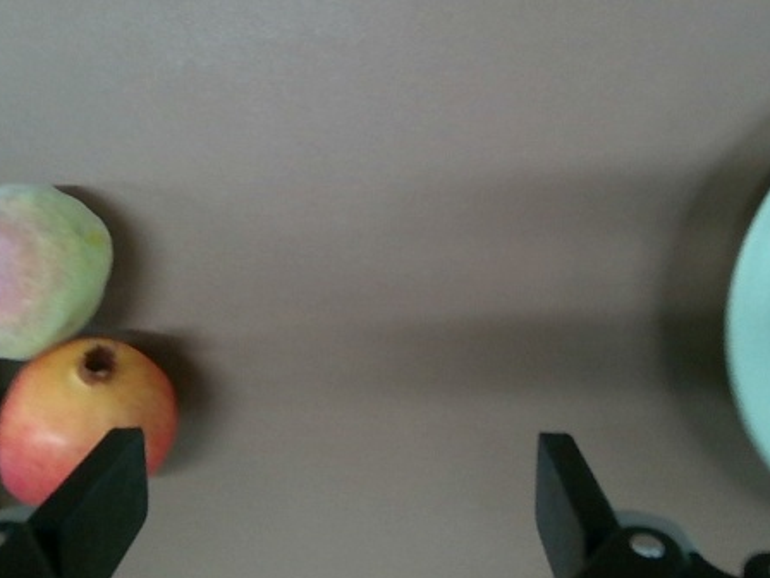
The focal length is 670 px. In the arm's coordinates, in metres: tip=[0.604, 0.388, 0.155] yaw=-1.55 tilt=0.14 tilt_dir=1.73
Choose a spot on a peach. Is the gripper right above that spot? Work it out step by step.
Peach: at (14, 270)
Where the gripper would land: (412, 284)
Offset right in the picture ≈ -0.162 m
Offset up in the picture ≈ 0.018 m
Picture right, in the arm's axes = (cos(yaw), sin(yaw)) = (cos(-1.55), sin(-1.55)) = (0.021, -1.000)
Picture up, in the arm's axes = (-sin(yaw), cos(yaw)) = (1.000, 0.021)
Move = offset right × picture right + offset up × picture up = -0.162 × (0.021, -1.000) + 0.018 × (1.000, 0.021) = (0.015, 0.162) m
Goal = tip + move = (0.604, 0.388) + (0.015, 0.162) = (0.619, 0.550) m
Length of the move = √(0.015² + 0.162²) = 0.163 m
Lined up (within 0.02 m)? 0.163 ≥ 0.02, so no
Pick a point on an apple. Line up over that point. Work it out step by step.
Apple: at (78, 418)
Where the gripper would land: (412, 284)
Offset right in the picture ≈ -0.136 m
Offset up in the picture ≈ -0.043 m
Picture right, in the arm's axes = (cos(yaw), sin(yaw)) = (cos(-1.55), sin(-1.55)) = (0.021, -1.000)
Picture up, in the arm's axes = (-sin(yaw), cos(yaw)) = (1.000, 0.021)
Move = offset right × picture right + offset up × picture up = -0.136 × (0.021, -1.000) + (-0.043) × (1.000, 0.021) = (-0.046, 0.135) m
Goal = tip + move = (0.604, 0.388) + (-0.046, 0.135) = (0.558, 0.523) m
Length of the move = √((-0.046)² + 0.135²) = 0.143 m
Already lined up (within 0.02 m)? 0.143 ≥ 0.02, so no
